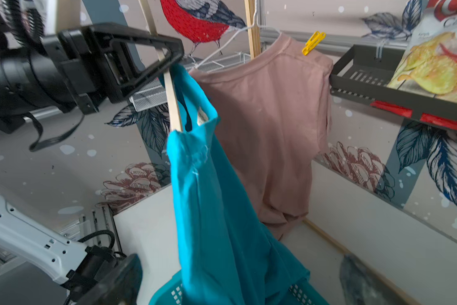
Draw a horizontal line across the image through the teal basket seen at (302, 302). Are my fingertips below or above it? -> Above.
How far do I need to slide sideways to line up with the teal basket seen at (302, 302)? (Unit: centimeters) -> 12.3 centimetres right.
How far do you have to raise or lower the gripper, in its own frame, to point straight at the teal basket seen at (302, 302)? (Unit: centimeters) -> 34.9 centimetres down.
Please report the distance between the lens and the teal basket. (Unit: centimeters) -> Roughly 40.4 centimetres.
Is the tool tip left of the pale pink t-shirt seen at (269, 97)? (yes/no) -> Yes.
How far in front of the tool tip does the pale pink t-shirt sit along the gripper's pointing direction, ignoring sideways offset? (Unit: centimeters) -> Roughly 41.3 centimetres.
